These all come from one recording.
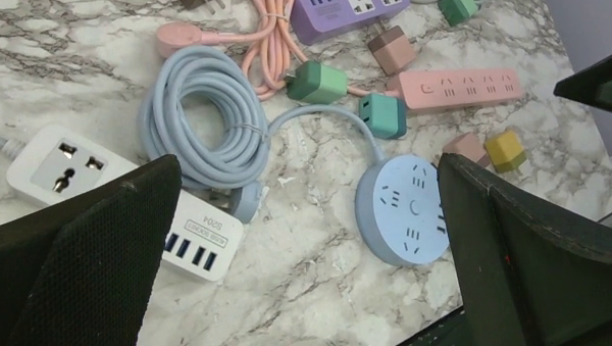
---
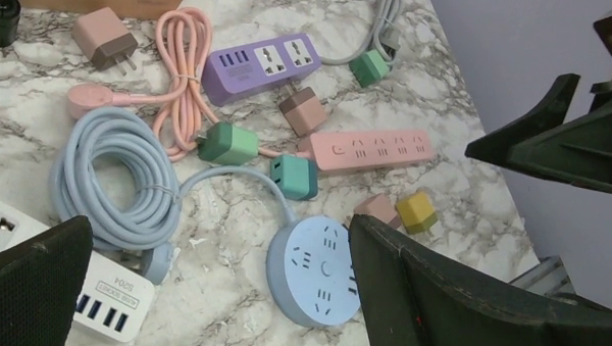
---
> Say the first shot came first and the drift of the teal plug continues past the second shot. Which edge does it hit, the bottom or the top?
the bottom
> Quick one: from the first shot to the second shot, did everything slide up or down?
down
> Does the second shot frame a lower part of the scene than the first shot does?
no
